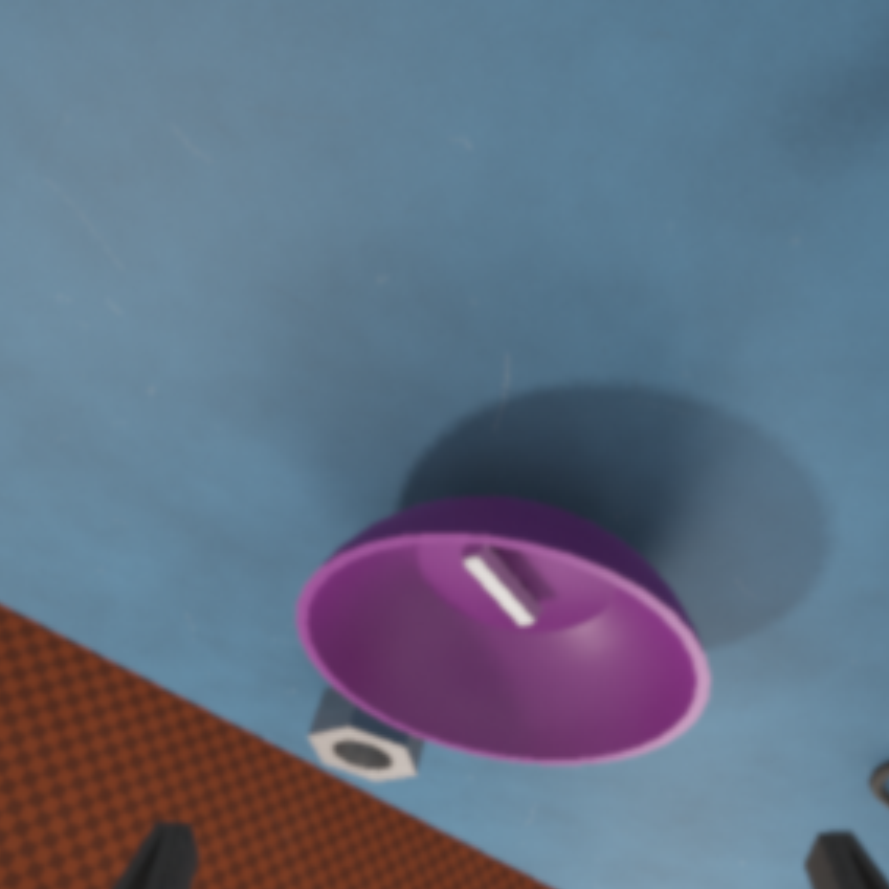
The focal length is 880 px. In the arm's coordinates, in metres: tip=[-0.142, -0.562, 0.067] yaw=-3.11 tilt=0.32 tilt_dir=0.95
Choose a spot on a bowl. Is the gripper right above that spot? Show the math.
Bowl: pixel (491, 667)
Spot straight below the gripper: (583, 384)
Offset right in the image: about -0.014 m
Offset up in the image: about -0.111 m
Image right, in the arm's axes = (cos(yaw), sin(yaw)) = (cos(-3.11), sin(-3.11)) = (-1.000, -0.032)
Image up, in the arm's axes = (-sin(yaw), cos(yaw)) = (0.032, -1.000)
Move = offset right * image right + offset up * image up = -0.014 * (-1.000, -0.032) + (-0.111) * (0.032, -1.000) = (0.010, 0.111) m
Goal = tip + move = (-0.142, -0.562) + (0.010, 0.111) = (-0.132, -0.451) m
Length of the move = sqrt(0.010^2 + 0.111^2) = 0.111 m
Lined up (within 0.02 m)? 0.111 >= 0.02, so no
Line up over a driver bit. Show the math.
Driver bit: pixel (501, 582)
Spot straight below the gripper: (583, 384)
Offset right in the image: about -0.013 m
Offset up in the image: about -0.065 m
Image right, in the arm's axes = (cos(yaw), sin(yaw)) = (cos(-3.11), sin(-3.11)) = (-1.000, -0.032)
Image up, in the arm's axes = (-sin(yaw), cos(yaw)) = (0.032, -1.000)
Move = offset right * image right + offset up * image up = -0.013 * (-1.000, -0.032) + (-0.065) * (0.032, -1.000) = (0.011, 0.065) m
Goal = tip + move = (-0.142, -0.562) + (0.011, 0.065) = (-0.131, -0.497) m
Length of the move = sqrt(0.011^2 + 0.065^2) = 0.066 m
Lined up already (within 0.02 m)? 0.066 >= 0.02, so no
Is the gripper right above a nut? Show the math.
Nut: pixel (362, 727)
Spot straight below the gripper: (583, 384)
Offset right in the image: about -0.057 m
Offset up in the image: about -0.159 m
Image right, in the arm's axes = (cos(yaw), sin(yaw)) = (cos(-3.11), sin(-3.11)) = (-1.000, -0.032)
Image up, in the arm's axes = (-sin(yaw), cos(yaw)) = (0.032, -1.000)
Move = offset right * image right + offset up * image up = -0.057 * (-1.000, -0.032) + (-0.159) * (0.032, -1.000) = (0.052, 0.161) m
Goal = tip + move = (-0.142, -0.562) + (0.052, 0.161) = (-0.090, -0.401) m
Length of the move = sqrt(0.052^2 + 0.161^2) = 0.169 m
Lined up (within 0.02 m)? 0.169 >= 0.02, so no
